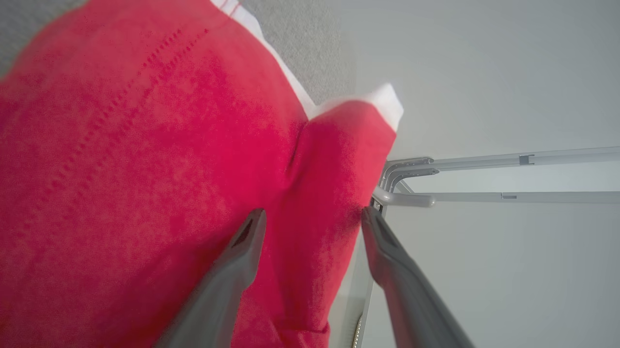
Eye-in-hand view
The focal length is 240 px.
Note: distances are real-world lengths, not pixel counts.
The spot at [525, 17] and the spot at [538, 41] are 5 centimeters apart.
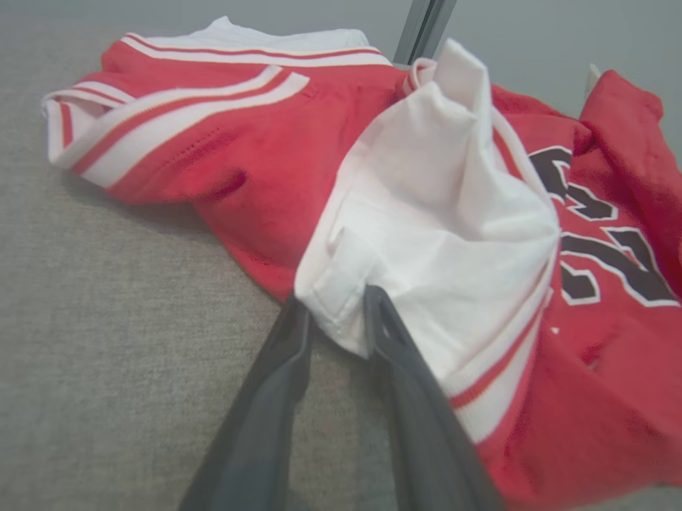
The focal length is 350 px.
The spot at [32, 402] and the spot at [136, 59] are 16 centimeters apart.
